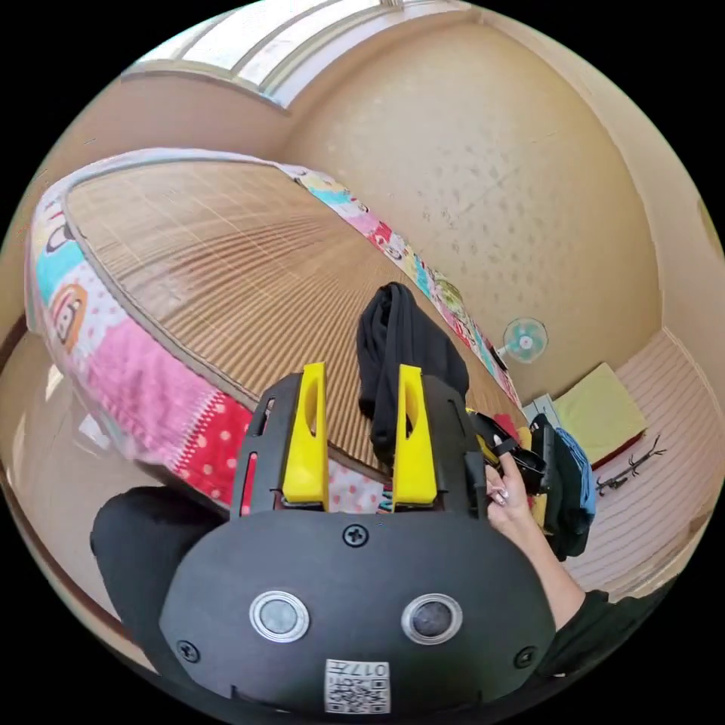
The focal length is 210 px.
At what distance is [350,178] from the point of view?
127.0 centimetres

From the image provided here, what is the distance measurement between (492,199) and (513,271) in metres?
0.643

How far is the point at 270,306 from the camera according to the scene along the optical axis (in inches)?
11.06

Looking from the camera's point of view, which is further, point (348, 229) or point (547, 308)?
point (547, 308)

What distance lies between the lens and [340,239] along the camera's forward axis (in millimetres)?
641

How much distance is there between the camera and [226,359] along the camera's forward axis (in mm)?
195

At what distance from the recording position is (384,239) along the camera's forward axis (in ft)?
3.711

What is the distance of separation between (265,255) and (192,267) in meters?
0.151

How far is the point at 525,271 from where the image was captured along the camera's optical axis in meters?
1.455

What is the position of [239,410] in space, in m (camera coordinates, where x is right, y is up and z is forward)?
(-0.121, -0.038, 0.180)

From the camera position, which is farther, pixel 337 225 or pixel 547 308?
pixel 547 308

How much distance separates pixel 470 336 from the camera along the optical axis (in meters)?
1.316

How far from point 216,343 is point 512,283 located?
6.993ft

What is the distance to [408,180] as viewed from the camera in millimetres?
1225

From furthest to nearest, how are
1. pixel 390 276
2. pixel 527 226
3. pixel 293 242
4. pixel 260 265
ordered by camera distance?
pixel 527 226, pixel 390 276, pixel 293 242, pixel 260 265

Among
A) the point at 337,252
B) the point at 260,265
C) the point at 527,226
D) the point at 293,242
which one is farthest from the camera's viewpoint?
the point at 527,226

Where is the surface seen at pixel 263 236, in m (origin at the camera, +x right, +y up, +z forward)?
(-0.215, 0.280, 0.361)

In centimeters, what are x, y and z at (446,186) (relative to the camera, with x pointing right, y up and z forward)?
(61.0, 141.3, 119.6)

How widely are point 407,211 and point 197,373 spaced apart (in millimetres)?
1816

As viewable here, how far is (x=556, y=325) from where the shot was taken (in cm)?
165.9

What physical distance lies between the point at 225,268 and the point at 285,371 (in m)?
0.190

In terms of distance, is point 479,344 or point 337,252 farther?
point 479,344

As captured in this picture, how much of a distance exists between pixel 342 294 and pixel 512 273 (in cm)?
183.6
